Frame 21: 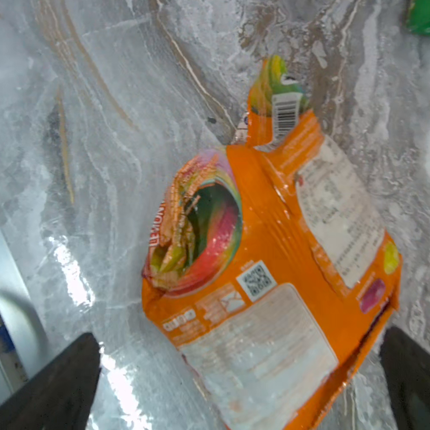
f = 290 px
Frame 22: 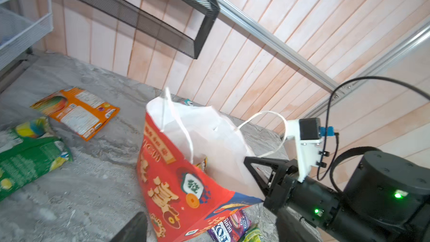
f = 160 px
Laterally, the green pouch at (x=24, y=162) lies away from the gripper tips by 375mm left.
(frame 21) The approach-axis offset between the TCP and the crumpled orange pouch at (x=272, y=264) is 27mm.
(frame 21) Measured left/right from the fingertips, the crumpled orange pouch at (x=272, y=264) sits 14mm right.
